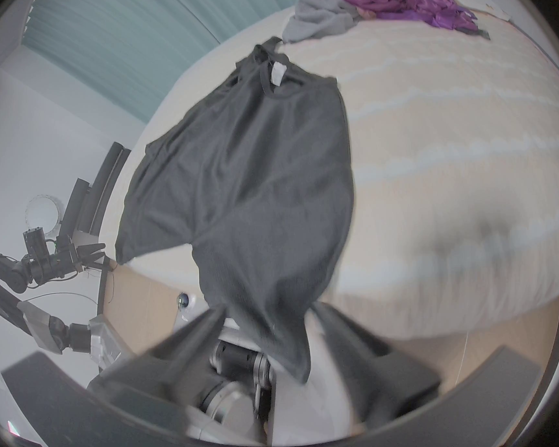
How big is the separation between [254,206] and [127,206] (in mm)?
478

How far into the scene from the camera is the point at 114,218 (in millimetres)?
475

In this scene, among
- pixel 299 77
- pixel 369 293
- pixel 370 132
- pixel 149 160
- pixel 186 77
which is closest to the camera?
pixel 369 293

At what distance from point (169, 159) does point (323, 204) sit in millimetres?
349

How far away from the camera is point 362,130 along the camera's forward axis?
14.1 cm

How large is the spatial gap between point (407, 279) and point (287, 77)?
0.289 meters

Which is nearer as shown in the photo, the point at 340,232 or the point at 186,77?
the point at 340,232

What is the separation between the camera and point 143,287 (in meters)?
0.982

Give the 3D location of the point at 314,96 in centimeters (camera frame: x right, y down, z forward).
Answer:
(4.5, -15.3, 17.3)

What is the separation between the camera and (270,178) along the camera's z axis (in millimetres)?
165

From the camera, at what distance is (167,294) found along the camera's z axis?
83.9 centimetres

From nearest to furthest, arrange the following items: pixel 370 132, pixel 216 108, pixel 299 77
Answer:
pixel 370 132
pixel 299 77
pixel 216 108

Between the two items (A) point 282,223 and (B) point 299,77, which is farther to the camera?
(B) point 299,77

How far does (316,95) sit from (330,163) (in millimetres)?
107

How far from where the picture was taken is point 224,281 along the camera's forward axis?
0.501ft

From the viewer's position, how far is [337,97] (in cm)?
15.8

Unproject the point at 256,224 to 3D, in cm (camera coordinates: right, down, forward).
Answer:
(-2.1, 0.1, 15.5)

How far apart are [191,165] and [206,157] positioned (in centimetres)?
3.8

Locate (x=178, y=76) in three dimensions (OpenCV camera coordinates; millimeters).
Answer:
(-1043, -1554, 1210)

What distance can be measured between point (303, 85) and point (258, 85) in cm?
7.5

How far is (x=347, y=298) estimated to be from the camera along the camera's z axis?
112mm

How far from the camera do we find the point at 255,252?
5.79 inches

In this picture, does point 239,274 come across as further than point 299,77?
No
